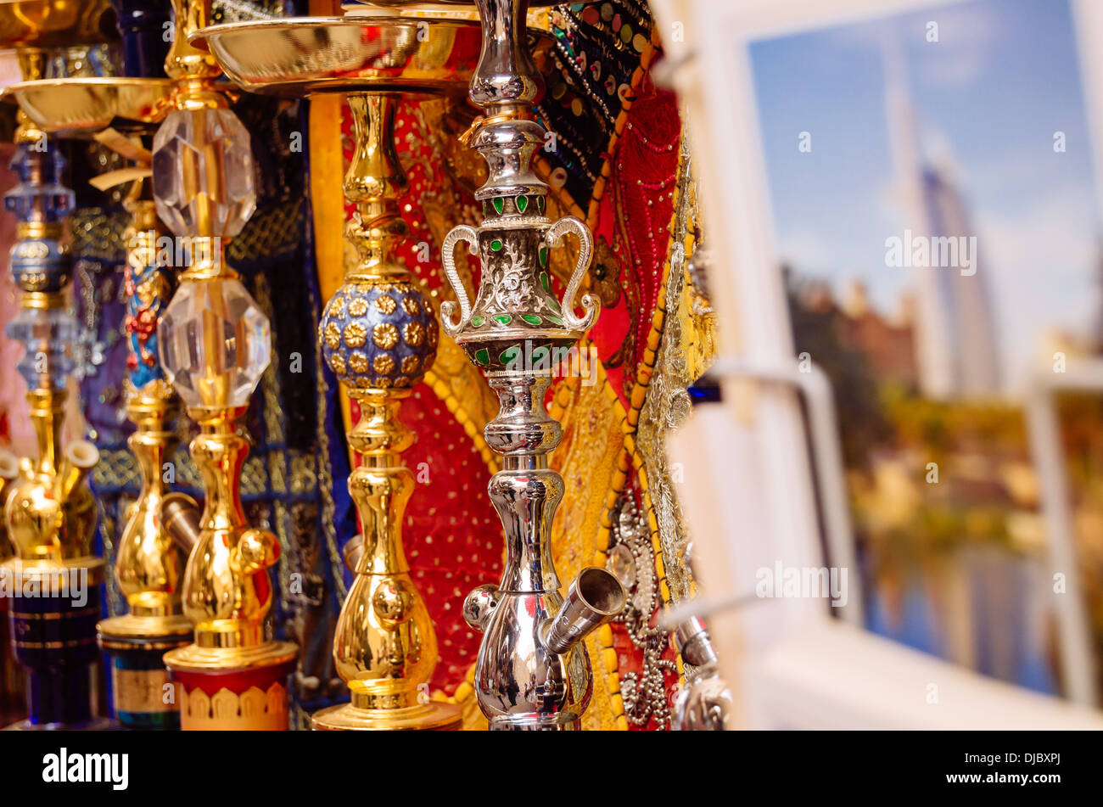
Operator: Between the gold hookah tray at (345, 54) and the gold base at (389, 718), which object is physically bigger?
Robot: The gold hookah tray.
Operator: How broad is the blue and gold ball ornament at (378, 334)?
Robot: Approximately 0.07 meters.
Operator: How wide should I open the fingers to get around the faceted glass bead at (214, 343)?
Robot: Approximately 0.08 meters.
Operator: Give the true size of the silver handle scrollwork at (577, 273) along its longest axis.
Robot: Approximately 0.06 meters.
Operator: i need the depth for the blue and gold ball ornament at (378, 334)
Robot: Approximately 1.30 meters.
